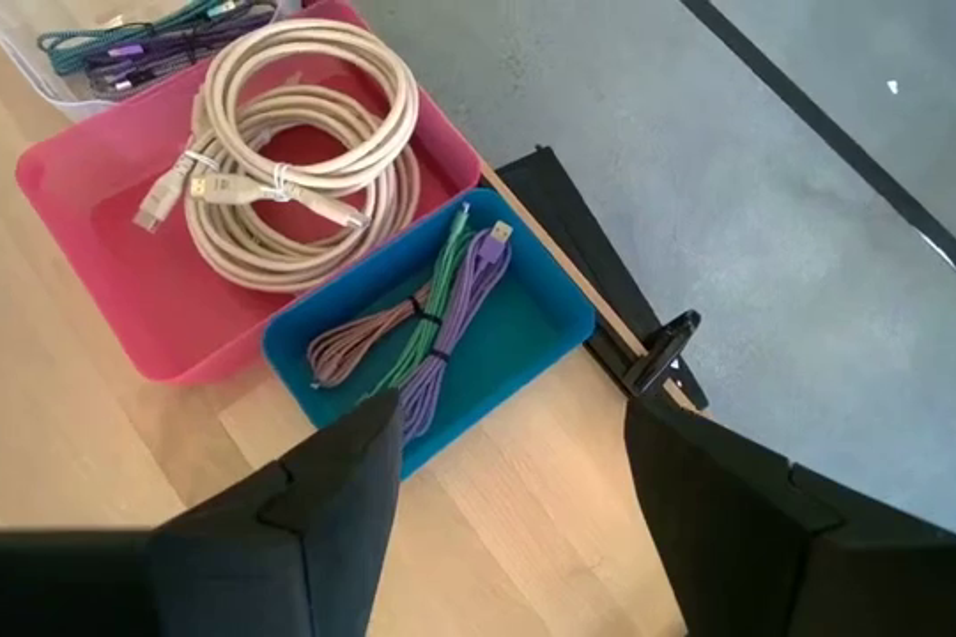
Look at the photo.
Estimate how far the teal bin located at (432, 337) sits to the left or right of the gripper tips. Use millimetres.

left 36

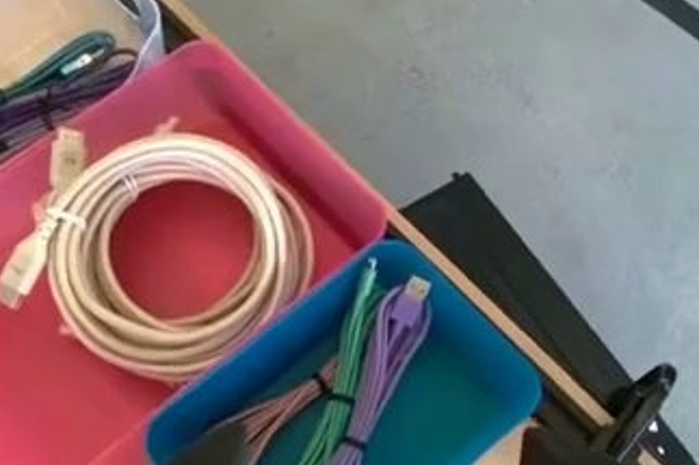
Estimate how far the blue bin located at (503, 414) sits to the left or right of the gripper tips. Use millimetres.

right 89

